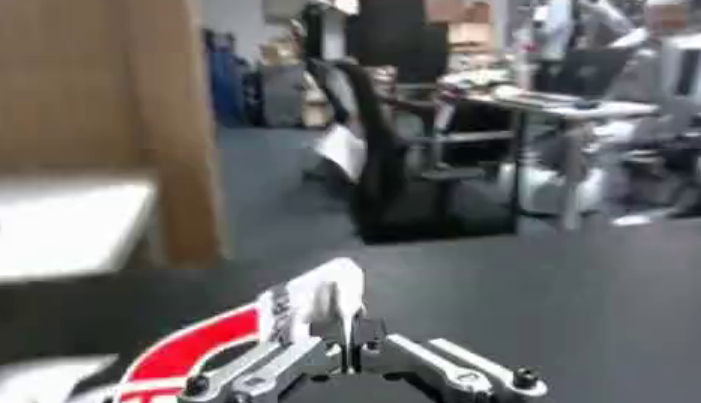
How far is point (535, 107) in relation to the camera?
5.824 ft

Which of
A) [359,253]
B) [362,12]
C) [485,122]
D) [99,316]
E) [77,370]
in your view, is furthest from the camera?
[485,122]

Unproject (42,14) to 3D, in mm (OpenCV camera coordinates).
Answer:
(-750, -455, 1164)

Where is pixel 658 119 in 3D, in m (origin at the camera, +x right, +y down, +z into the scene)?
(1.185, -0.315, 1.978)

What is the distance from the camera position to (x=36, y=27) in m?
1.169

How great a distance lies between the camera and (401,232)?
5.638ft

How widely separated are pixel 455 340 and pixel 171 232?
916mm

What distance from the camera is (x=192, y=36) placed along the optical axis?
915 mm

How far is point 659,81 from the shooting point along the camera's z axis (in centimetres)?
195.6

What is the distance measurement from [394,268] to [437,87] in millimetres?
1913

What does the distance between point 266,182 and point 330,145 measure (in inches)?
28.69

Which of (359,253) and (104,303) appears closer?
(104,303)

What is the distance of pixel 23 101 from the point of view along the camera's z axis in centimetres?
120.3

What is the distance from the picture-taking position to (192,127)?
1.011 meters

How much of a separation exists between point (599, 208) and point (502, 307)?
2759mm

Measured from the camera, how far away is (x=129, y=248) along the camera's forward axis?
2.571 feet

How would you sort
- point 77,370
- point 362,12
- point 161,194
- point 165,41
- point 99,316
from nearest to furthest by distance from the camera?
point 77,370, point 99,316, point 165,41, point 161,194, point 362,12

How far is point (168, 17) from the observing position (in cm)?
95.6

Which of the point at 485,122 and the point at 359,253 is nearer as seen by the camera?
the point at 359,253

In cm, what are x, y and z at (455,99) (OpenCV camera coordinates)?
(45.6, -44.2, 220.3)

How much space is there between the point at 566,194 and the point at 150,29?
151.9 centimetres

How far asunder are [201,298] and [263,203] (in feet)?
9.913

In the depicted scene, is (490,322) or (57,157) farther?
(57,157)
